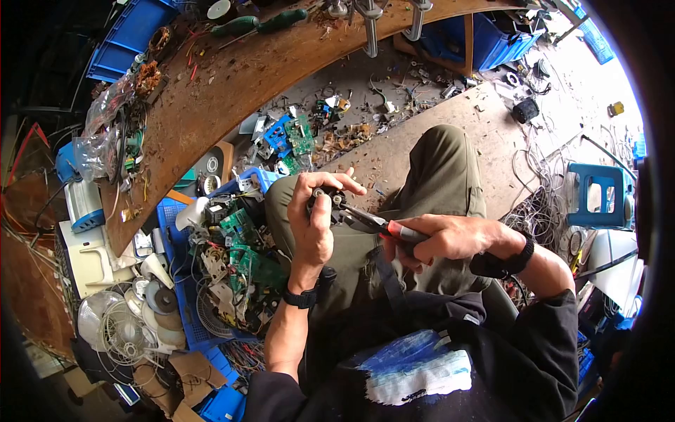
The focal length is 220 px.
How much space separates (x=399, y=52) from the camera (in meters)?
0.846

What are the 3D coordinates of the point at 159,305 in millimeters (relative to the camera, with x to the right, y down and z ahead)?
(-876, 504, 824)

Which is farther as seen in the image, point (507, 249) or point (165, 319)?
point (165, 319)

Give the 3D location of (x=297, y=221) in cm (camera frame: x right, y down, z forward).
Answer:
(-3.1, 1.2, 25.3)

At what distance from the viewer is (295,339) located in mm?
326

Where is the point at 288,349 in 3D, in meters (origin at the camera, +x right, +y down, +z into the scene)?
(-0.062, 0.244, 0.320)

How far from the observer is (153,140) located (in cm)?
35.7

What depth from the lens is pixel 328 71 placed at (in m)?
0.942

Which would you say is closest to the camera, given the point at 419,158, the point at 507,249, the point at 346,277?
the point at 507,249

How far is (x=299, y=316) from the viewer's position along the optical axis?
1.057ft

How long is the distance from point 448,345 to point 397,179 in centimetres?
73.2

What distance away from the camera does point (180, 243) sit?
0.982 metres

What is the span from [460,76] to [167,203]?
174.4 centimetres

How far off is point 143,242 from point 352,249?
3.847 feet

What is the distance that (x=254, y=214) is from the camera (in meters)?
0.674

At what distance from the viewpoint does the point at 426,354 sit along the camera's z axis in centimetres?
27.1

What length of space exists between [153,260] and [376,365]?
3.583 feet

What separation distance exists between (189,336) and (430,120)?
5.316 ft

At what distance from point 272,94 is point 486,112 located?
3.450ft

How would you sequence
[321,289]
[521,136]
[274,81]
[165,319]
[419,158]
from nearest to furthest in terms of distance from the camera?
[274,81] < [321,289] < [419,158] < [521,136] < [165,319]

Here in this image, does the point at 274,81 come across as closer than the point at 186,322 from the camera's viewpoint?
Yes

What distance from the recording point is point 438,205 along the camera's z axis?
38.9 cm

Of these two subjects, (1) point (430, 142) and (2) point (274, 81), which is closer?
(2) point (274, 81)
